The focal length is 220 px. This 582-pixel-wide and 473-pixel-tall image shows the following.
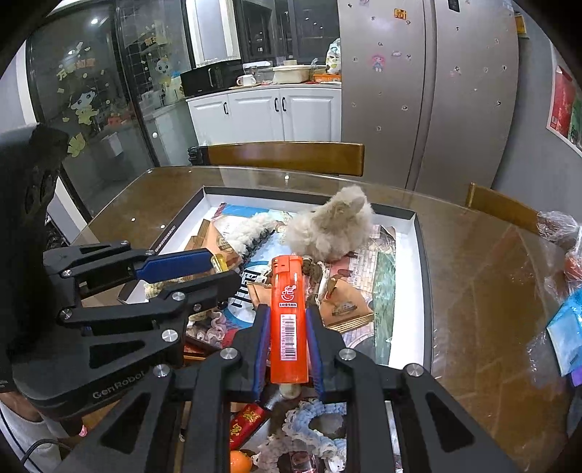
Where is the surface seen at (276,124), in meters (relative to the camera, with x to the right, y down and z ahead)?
(-0.075, -0.948, 1.487)

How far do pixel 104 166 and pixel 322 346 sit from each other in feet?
6.074

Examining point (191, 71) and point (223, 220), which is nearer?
point (223, 220)

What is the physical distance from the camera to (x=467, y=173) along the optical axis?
831 millimetres

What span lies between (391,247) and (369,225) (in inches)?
1.79

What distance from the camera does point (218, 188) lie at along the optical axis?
321mm

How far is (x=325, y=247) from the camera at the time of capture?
0.730 ft

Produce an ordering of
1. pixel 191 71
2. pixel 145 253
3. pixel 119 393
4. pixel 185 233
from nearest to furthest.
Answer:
pixel 119 393 < pixel 145 253 < pixel 185 233 < pixel 191 71

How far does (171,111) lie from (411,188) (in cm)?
206.4

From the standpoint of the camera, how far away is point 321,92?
1.196 metres

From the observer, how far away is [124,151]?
1277mm

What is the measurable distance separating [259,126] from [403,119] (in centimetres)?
110.2

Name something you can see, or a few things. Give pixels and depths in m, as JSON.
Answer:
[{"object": "black-rimmed white tray", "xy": [407, 255], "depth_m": 0.238}]

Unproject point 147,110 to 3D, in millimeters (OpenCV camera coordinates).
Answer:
(-1161, -1170, 1316)

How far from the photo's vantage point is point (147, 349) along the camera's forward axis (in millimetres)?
67

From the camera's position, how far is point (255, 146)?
507mm

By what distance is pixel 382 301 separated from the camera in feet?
0.681

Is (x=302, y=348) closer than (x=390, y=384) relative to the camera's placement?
No
